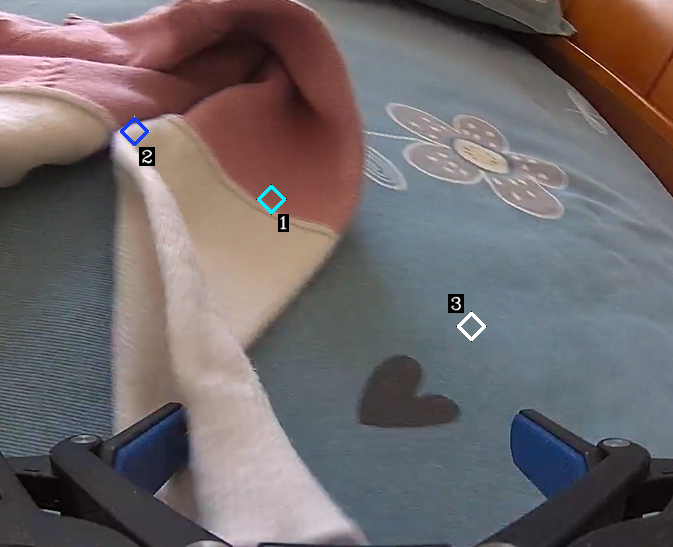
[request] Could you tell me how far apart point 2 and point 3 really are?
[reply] Estimated: 18.7 cm.
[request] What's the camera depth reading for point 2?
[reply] Roughly 21.6 cm from the viewpoint.
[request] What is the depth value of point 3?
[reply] The camera is 22.9 cm from point 3.
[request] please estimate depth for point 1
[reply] 23.6 cm or so.
